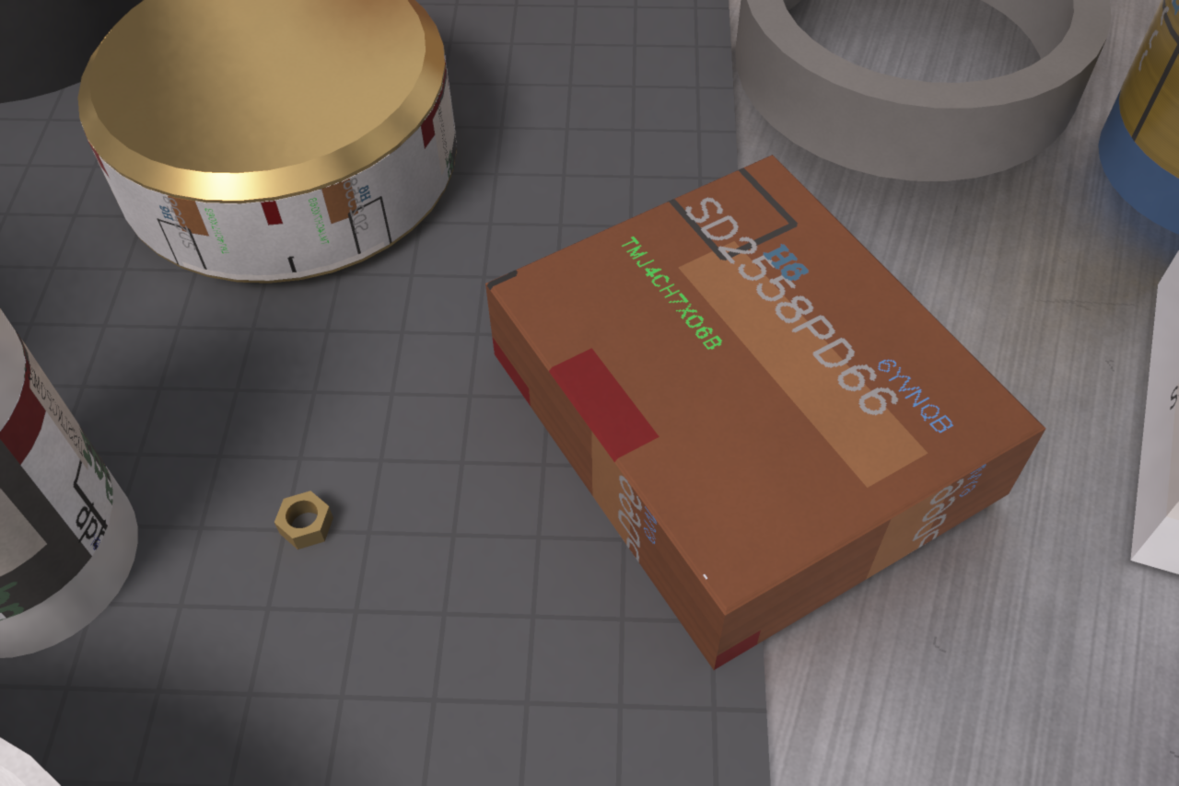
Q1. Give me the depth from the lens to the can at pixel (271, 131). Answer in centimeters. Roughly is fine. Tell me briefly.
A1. About 25cm from the camera.

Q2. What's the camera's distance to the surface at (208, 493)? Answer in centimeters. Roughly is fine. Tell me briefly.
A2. Looks like 24cm.

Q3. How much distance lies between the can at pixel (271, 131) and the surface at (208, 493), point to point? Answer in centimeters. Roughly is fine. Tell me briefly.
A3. Straight line: 8cm.

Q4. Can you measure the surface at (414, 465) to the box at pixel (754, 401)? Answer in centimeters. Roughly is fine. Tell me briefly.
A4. I get 7cm.

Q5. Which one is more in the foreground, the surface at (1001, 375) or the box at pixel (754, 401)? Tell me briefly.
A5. It's the box at pixel (754, 401).

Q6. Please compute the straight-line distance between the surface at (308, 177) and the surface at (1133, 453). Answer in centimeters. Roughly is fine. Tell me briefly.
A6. roughly 19cm

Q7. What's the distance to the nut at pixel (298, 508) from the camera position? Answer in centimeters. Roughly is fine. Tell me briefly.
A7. It's about 24cm away.

